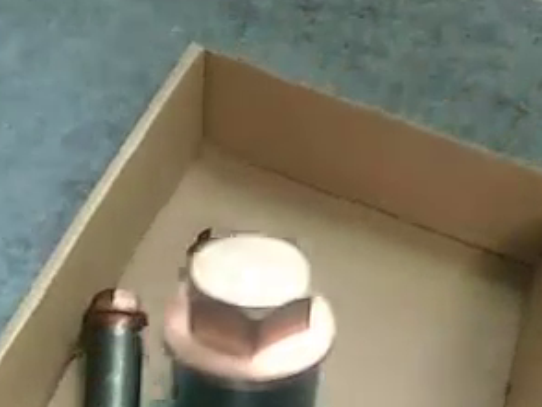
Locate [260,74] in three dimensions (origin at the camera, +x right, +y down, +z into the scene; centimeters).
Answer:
(-0.3, -4.4, 29.1)

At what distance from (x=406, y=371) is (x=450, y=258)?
49 mm

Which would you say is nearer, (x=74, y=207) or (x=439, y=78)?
(x=74, y=207)

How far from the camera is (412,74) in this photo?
0.364 m

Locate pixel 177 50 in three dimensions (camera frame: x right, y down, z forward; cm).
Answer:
(-3.9, -6.5, 36.1)

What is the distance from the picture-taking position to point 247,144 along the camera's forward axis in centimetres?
31.5

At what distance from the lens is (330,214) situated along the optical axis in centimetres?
31.6

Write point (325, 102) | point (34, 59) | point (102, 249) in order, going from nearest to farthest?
point (102, 249), point (325, 102), point (34, 59)

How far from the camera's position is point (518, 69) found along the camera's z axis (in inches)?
14.65

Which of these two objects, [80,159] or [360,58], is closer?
[80,159]

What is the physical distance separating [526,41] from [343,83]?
9.0cm

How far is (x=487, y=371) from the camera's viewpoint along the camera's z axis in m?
0.288

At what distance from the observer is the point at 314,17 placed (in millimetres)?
378

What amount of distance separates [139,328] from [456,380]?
0.111 metres

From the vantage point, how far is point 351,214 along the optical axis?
0.316 meters

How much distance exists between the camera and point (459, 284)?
1.000ft

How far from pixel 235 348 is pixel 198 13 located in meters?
0.297

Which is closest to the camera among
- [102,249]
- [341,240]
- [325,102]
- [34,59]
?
[102,249]

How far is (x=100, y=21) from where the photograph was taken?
1.202ft

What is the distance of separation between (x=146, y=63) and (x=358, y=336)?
149 millimetres

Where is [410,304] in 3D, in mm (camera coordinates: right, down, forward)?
(51, 37, 299)

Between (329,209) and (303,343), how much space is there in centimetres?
22.0
